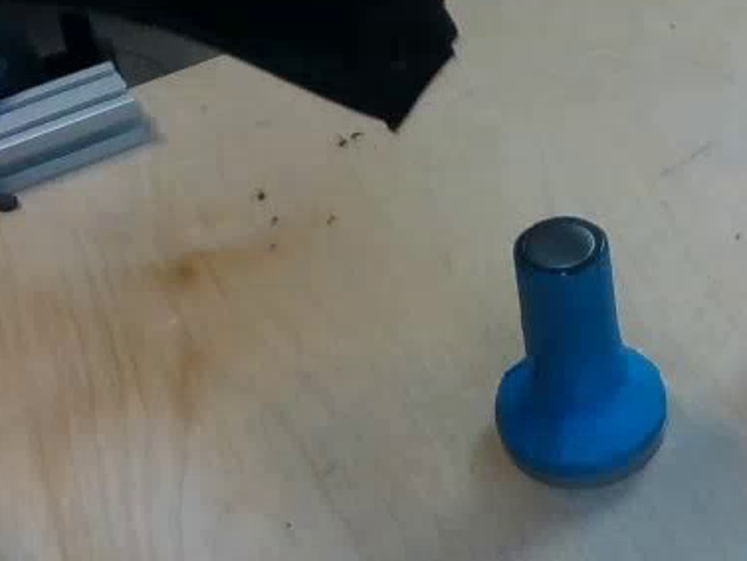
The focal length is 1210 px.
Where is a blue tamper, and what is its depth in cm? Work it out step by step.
Position in the image: (581, 405)
Edge pixels: (580, 221), (580, 484)
Apparent size = 484 - 221 = 263 px
True size ≈ 7.5 cm
Distance = focal length · true size / apparent size = 1210 · 7.5 / 263 = 34.5 cm
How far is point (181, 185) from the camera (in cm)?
48.4
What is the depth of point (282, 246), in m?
0.448
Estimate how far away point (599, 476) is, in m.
0.341
